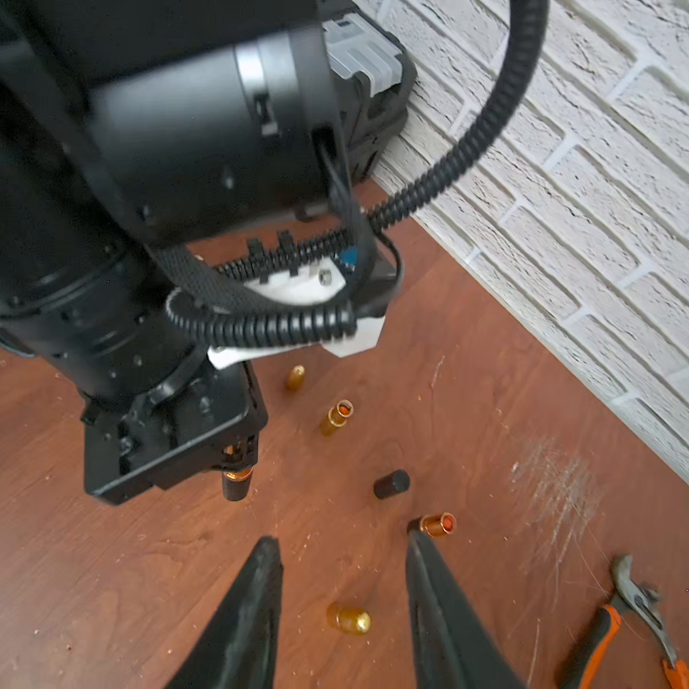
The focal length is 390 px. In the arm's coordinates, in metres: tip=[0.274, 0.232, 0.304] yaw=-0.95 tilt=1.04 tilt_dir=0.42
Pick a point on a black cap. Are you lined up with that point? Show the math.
Black cap: pixel (392, 484)
Going straight down, the gripper lands at: (239, 579)
Gap right in the image ≈ 0.130 m
Gap up in the image ≈ 0.077 m
Image right, in the arm's axes = (cos(yaw), sin(yaw)) = (cos(-0.95), sin(-0.95)) = (0.582, -0.813)
Image up, in the arm's axes = (-sin(yaw), cos(yaw)) = (0.813, 0.582)
Move = gap right · image right + gap up · image up = 0.130 · (0.582, -0.813) + 0.077 · (0.813, 0.582) = (0.138, -0.061) m
Goal = tip + move = (0.274, 0.232) + (0.138, -0.061) = (0.412, 0.171) m
Length of the move = √(0.138² + (-0.061)²) = 0.151 m
Lined up (within 0.02 m)? 0.151 ≥ 0.02, so no
